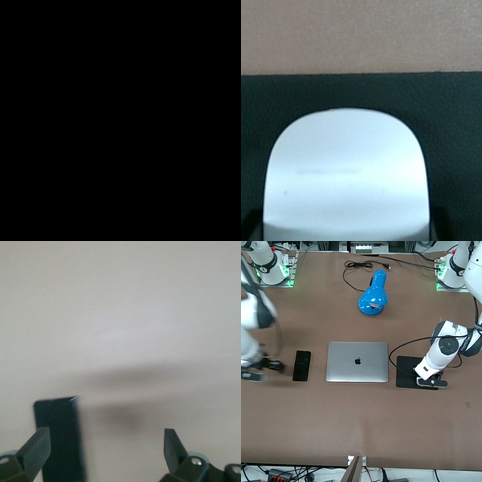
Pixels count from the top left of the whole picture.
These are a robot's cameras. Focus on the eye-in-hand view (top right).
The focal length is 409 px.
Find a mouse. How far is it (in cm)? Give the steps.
Position in the image: (347, 205)
Opposite edges: (263, 214), (429, 214)
Span in the image = 429 − 263 = 166 px
Real span ≈ 5.7 cm
Distance = focal length × real span / span in the image = 409 × 5.7 / 166 = 14.0 cm
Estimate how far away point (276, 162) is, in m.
0.141
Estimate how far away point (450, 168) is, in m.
0.159
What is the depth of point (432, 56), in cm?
15.7
